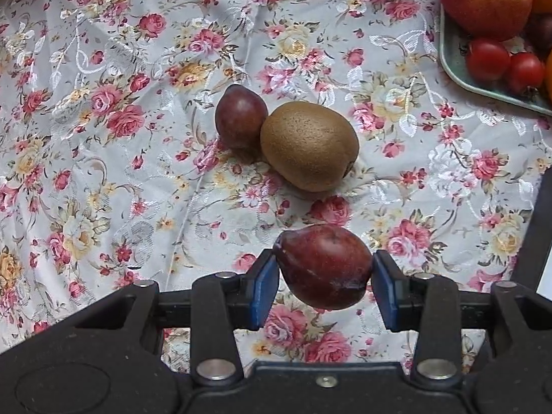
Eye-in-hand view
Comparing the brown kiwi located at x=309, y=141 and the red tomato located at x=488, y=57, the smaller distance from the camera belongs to the brown kiwi.
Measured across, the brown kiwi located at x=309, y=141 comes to 5.4 centimeters.
